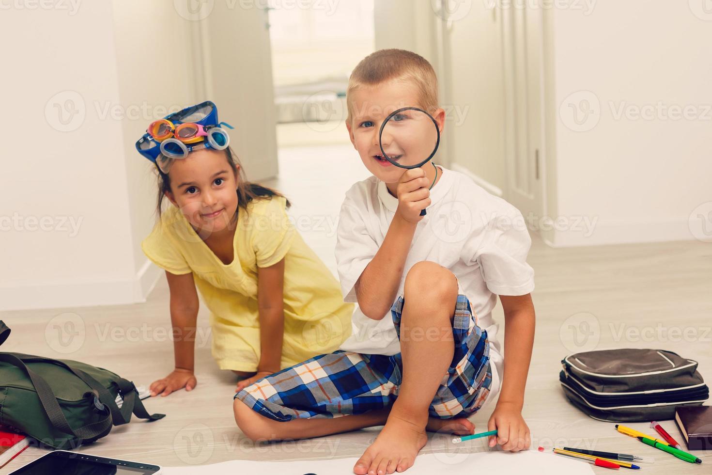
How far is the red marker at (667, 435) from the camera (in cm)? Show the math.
Edge pixels: (652, 421), (679, 449)
True size across the view ≈ 7.0 cm
Apparent size = √((679 - 652)² + (449 - 421)²) = 39 px
Focal length ≈ 720 px
Distance from the camera = focal length × true size / apparent size = 720 × 7.0 / 39 = 129.2 cm
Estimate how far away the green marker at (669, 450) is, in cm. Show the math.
Edge pixels: (639, 436), (701, 463)
True size across the view ≈ 11.4 cm
Apparent size = √((701 - 639)² + (463 - 436)²) = 68 px
Distance from the camera = focal length × true size / apparent size = 720 × 11.4 / 68 = 120.7 cm
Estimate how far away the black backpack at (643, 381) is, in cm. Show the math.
Edge pixels: (561, 386), (707, 386)
True size across the view ≈ 28.0 cm
Apparent size = 707 - 561 = 146 px
Distance from the camera = focal length × true size / apparent size = 720 × 28.0 / 146 = 138.1 cm
